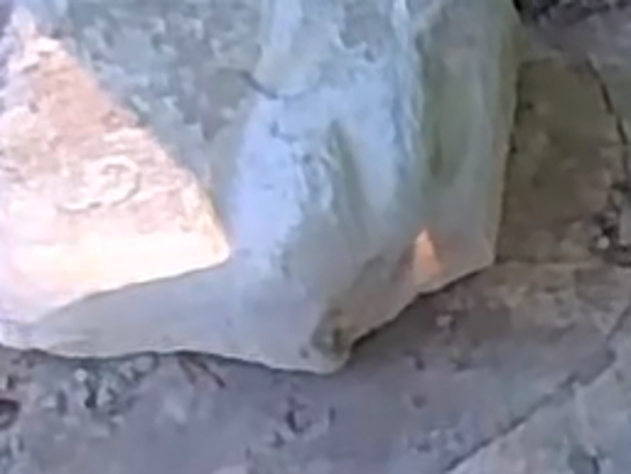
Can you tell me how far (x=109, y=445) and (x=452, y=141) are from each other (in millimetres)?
205

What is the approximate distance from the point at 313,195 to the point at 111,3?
0.151 meters

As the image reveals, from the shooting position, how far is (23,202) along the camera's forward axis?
0.677m

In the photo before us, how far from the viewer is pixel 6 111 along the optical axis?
27.92 inches

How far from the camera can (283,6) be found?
713 mm

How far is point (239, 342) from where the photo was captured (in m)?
0.708

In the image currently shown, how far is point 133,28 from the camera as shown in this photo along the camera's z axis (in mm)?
725

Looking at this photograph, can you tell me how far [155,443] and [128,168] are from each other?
5.02 inches

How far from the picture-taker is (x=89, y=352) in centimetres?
73.5

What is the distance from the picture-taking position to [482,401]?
0.691 meters

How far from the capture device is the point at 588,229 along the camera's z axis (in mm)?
733

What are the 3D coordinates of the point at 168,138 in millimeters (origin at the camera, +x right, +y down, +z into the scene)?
(-63, -42, 680)

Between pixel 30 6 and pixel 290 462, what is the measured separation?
24.7 centimetres

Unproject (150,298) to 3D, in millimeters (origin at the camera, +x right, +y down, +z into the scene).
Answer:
(-70, 26, 682)

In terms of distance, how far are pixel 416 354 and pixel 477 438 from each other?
0.053 metres

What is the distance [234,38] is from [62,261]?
12.6 centimetres

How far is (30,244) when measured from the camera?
2.213 ft

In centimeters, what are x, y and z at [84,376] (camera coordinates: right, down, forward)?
(-10.6, 6.5, 73.7)
